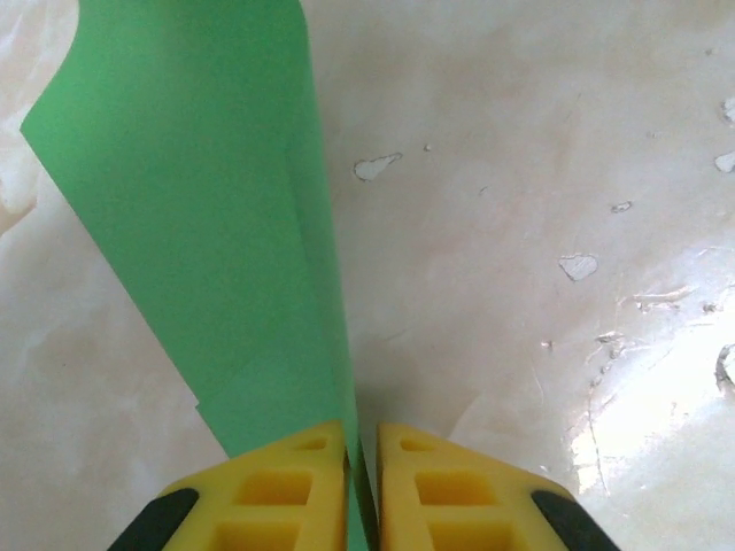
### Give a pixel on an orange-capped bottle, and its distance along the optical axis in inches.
This image doesn't seem to have an orange-capped bottle in it.

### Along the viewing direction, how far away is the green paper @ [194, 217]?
The distance from the camera to the green paper @ [194, 217] comes out to 4.8 inches.

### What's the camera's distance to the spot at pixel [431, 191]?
The spot at pixel [431, 191] has a depth from the camera of 4.4 inches.

